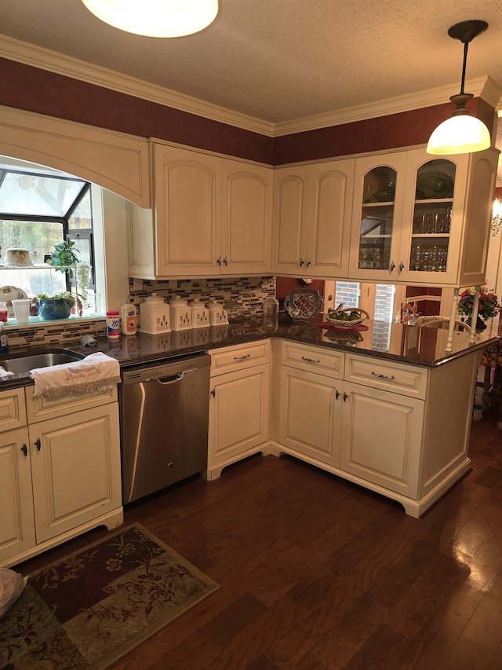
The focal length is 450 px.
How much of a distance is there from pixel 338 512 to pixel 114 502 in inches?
49.4

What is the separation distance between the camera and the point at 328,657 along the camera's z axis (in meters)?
1.67

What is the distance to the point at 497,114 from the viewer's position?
2766mm

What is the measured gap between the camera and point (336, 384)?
2820 millimetres

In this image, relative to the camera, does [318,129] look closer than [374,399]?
No

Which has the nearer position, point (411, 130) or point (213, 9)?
point (213, 9)

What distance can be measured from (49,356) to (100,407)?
510mm

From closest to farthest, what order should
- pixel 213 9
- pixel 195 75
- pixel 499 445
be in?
pixel 213 9 < pixel 195 75 < pixel 499 445

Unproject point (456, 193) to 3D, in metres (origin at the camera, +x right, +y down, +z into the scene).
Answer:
(1.19, -0.82, 2.60)

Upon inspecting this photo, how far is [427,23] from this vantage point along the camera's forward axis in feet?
6.23

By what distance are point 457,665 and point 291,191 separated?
2.92 m

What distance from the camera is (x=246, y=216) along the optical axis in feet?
10.8

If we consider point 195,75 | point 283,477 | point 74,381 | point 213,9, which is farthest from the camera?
point 283,477

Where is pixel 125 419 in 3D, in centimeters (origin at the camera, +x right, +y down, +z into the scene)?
(-66, 44, 235)

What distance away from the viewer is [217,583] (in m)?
2.02

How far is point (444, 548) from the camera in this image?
2291 millimetres

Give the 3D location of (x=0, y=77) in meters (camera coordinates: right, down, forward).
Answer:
(-1.19, -1.22, 2.12)

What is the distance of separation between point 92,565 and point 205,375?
1139 millimetres

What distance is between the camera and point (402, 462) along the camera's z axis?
101 inches

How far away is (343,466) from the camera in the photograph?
113 inches

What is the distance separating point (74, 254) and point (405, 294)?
4.11 meters

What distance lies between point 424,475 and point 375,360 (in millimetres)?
709

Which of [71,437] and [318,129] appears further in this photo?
[318,129]
